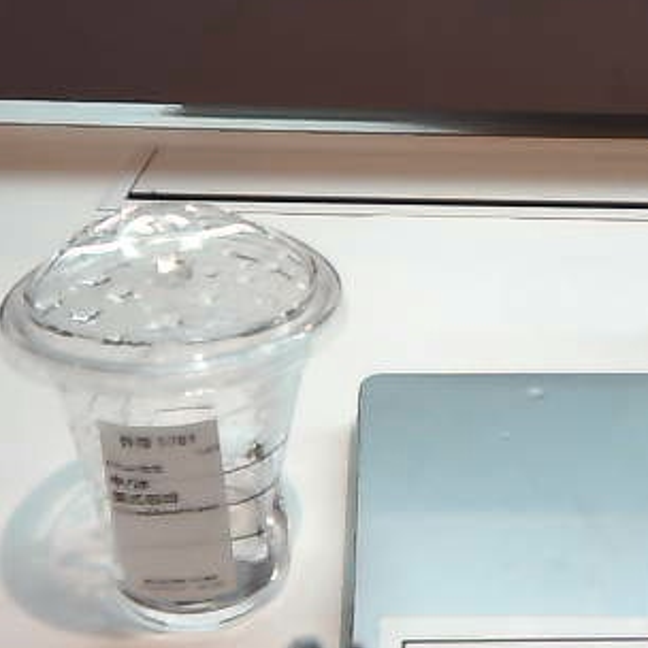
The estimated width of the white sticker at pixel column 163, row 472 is 32 millimetres.
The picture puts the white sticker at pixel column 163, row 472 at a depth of 265 millimetres.
